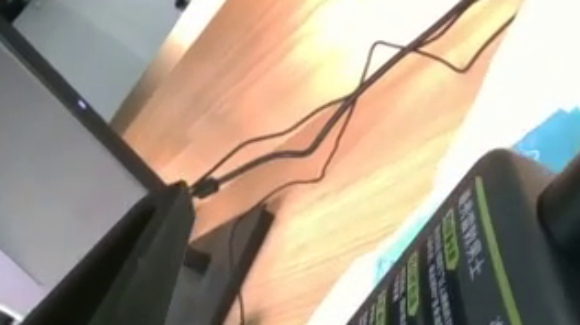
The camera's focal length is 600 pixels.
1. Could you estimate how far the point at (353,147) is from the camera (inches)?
19.0
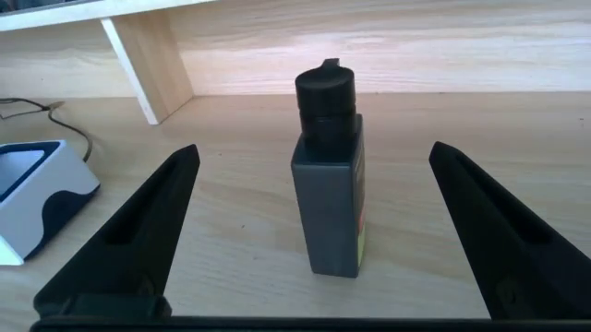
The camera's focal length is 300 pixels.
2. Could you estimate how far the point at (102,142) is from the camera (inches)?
17.4
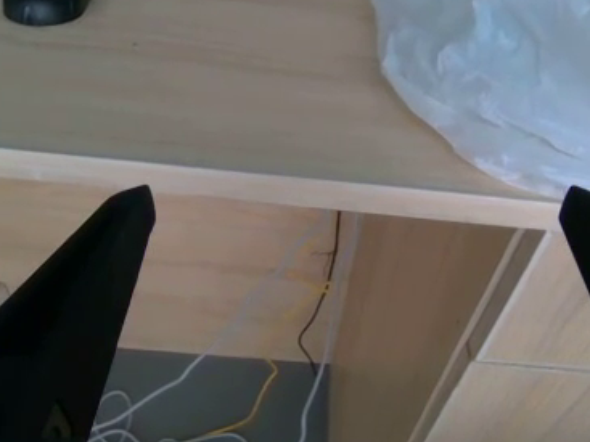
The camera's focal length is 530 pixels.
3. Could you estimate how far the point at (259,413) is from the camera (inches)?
42.3
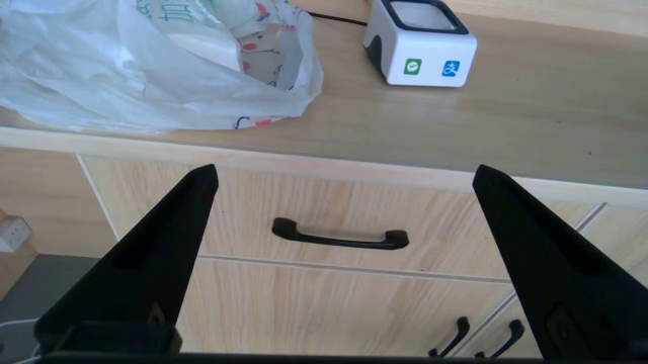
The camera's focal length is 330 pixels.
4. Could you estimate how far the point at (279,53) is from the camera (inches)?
11.5
